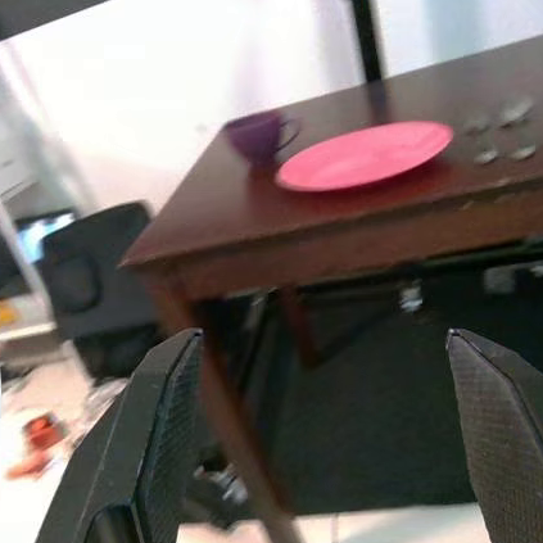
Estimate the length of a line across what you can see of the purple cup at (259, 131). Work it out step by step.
Actual span: about 8.1 cm
Edges: (240, 154), (277, 111)
Span in pixels = sqrt((277 - 240)^2 + (154 - 111)^2) = 57 px
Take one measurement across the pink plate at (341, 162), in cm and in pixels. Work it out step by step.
Actual span: about 20.5 cm
Edges: (278, 179), (452, 134)
Span in pixels = sqrt((452 - 278)^2 + (179 - 134)^2) = 180 px
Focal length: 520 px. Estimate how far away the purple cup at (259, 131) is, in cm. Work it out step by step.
Distance = focal length * actual span / span in pixels = 520 * 8.1 / 57 = 73.9 cm
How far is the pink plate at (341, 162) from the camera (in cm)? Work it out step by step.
Distance = focal length * actual span / span in pixels = 520 * 20.5 / 180 = 59.2 cm
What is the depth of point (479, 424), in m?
0.095
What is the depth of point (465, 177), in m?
0.510
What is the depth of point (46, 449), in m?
1.288
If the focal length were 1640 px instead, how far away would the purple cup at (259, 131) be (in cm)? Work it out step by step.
Distance = focal length * actual span / span in pixels = 1640 * 8.1 / 57 = 233.1 cm
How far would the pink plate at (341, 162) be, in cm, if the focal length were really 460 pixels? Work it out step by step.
Distance = focal length * actual span / span in pixels = 460 * 20.5 / 180 = 52.4 cm
